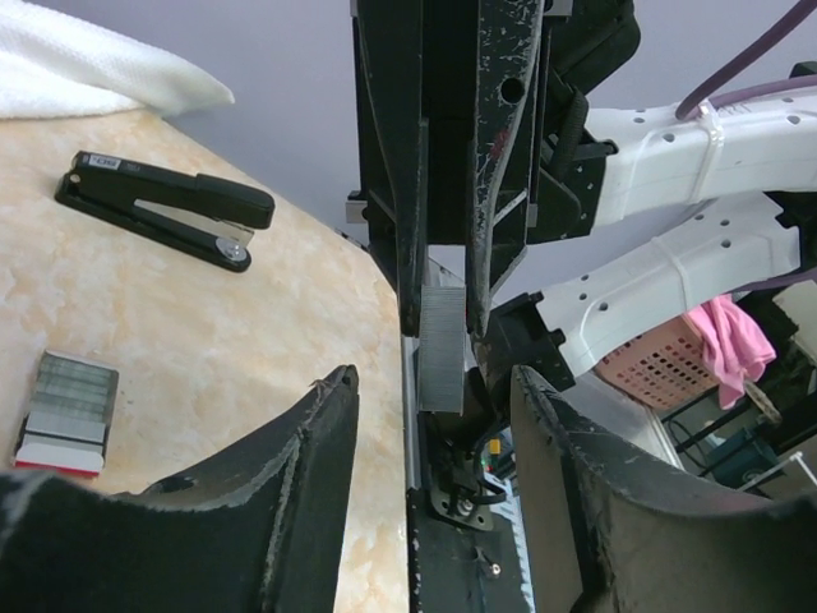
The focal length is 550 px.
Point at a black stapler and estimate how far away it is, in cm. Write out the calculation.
Position in the image: (199, 213)
Endpoints: (151, 238), (176, 172)
Span in pixels = √((176 - 151)² + (238 - 172)²) = 71 px
True span ≈ 5.6 cm
Distance from the camera = focal length × true span / span in pixels = 550 × 5.6 / 71 = 43.4 cm
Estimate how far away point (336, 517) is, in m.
0.113
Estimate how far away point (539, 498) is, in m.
0.107
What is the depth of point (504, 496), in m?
0.495
